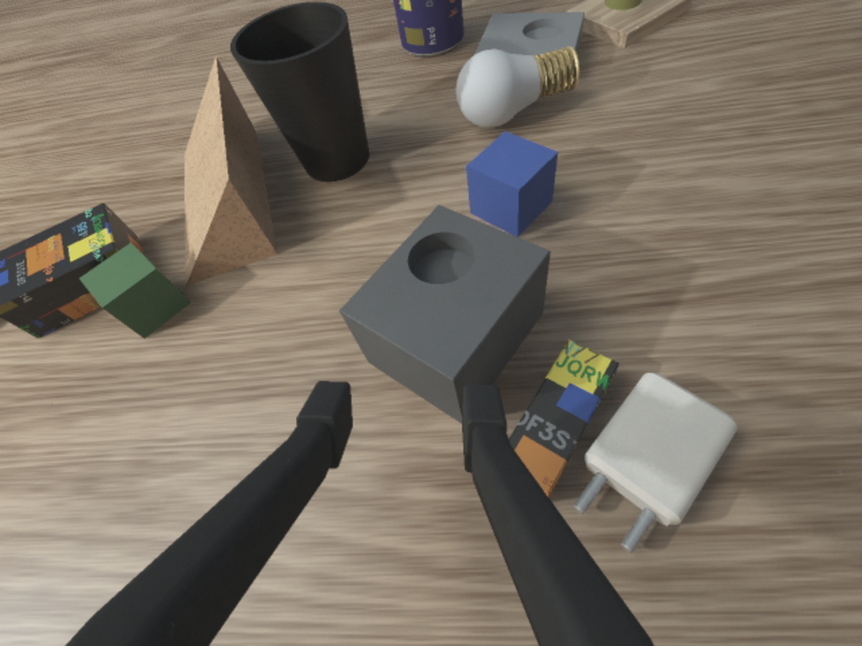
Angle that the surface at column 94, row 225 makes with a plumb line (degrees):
90
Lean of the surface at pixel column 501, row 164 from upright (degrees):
90
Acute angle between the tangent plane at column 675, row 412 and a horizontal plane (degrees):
0
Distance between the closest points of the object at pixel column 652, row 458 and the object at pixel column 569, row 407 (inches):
0.2
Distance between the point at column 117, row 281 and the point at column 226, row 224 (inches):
2.4
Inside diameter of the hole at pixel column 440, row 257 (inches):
1.1
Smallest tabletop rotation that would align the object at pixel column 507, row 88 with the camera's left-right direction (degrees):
12
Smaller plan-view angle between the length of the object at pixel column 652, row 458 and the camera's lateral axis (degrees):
47
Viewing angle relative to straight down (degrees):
33
